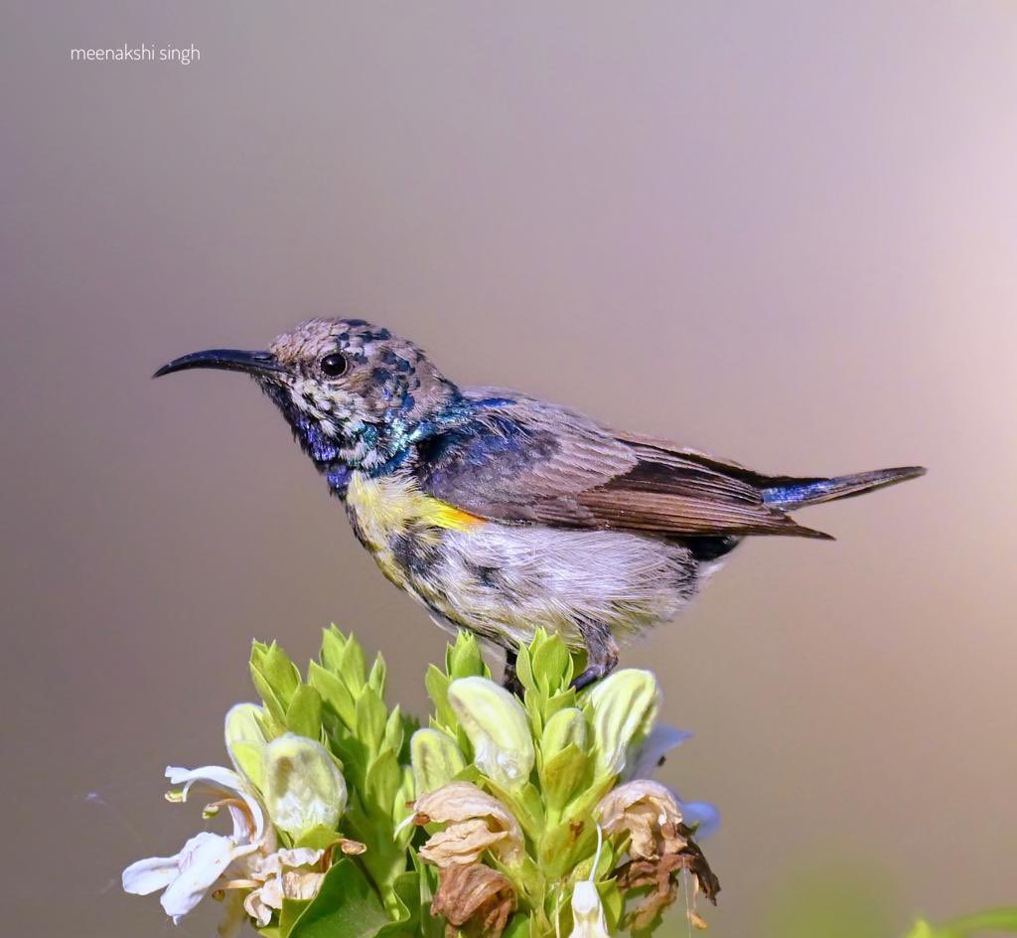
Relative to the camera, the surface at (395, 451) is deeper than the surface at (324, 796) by 5.3 centimetres.
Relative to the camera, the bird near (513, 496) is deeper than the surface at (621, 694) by 4.3 centimetres.
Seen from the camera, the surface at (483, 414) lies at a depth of 23.3 centimetres.
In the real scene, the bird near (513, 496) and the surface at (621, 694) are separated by 4.9 centimetres, point to point.
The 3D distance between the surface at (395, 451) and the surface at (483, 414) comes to 1.3 centimetres.
